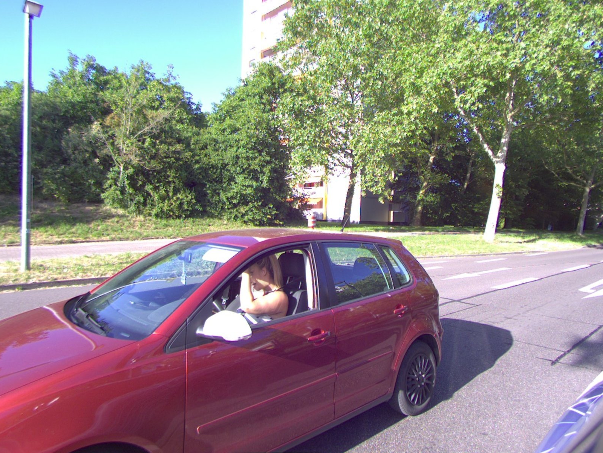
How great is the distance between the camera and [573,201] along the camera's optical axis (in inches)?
2312

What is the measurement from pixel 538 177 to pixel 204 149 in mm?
46991

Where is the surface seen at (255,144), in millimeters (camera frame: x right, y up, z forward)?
(-2924, 4922, 23187)

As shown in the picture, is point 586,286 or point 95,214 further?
point 95,214

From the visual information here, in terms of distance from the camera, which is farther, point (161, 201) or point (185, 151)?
point (185, 151)

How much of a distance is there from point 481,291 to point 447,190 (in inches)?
1369

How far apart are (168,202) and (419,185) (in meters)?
30.9

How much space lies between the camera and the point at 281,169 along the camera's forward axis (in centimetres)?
2372

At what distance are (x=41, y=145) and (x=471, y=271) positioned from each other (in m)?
20.9

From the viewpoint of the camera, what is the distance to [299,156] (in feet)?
70.5

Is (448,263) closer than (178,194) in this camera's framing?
Yes

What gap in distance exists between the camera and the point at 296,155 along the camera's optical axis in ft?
74.6

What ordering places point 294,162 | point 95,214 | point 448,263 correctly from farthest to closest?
point 294,162 → point 95,214 → point 448,263

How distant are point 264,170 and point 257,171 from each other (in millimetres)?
428

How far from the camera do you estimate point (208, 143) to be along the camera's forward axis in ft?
74.3

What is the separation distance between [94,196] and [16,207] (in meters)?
3.41

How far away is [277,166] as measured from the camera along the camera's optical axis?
2340 cm

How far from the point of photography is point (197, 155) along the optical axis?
21.6 meters

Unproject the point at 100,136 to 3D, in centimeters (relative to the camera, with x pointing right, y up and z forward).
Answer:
(-1087, 465, 1950)

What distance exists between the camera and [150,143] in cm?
1829

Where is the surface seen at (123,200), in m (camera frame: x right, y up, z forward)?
(-9.13, 1.29, 18.58)

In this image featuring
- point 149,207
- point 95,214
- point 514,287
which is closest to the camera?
point 514,287

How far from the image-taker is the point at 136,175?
1943 cm
